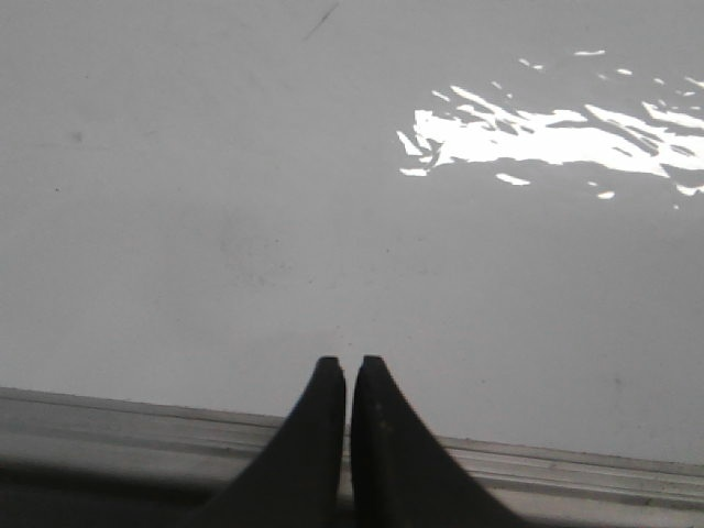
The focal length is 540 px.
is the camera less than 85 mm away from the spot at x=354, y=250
No.

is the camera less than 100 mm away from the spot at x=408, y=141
No.

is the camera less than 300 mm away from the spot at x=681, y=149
Yes.

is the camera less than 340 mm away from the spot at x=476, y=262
Yes.

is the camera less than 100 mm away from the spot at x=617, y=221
No.

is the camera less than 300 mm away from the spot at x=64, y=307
Yes.

